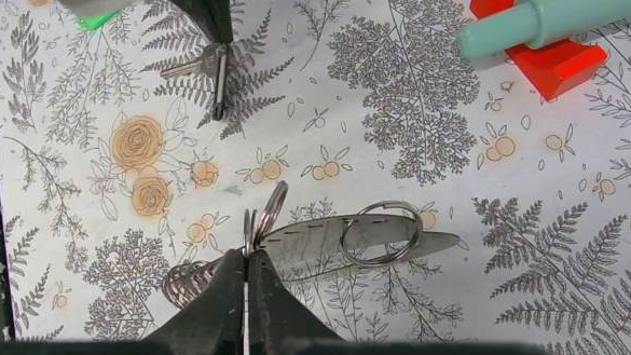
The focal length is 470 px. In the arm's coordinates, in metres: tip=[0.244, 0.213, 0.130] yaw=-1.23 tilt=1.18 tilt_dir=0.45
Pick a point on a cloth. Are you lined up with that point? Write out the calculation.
Cloth: at (373, 121)
Going straight down, the gripper lands at: (306, 296)
Error right in the image ≈ 0.045 m
Error up in the image ≈ 0.103 m
Image right, in the arm's axes = (cos(yaw), sin(yaw)) = (cos(-1.23), sin(-1.23)) = (0.334, -0.942)
Image up, in the arm's axes = (-sin(yaw), cos(yaw)) = (0.942, 0.334)
Move = error right × image right + error up × image up = 0.045 × (0.334, -0.942) + 0.103 × (0.942, 0.334) = (0.112, -0.008) m
New position = tip + move = (0.244, 0.213) + (0.112, -0.008) = (0.356, 0.205) m
Length of the move = √(0.112² + (-0.008)²) = 0.112 m
Lined up (within 0.02 m)? 0.112 ≥ 0.02, so no
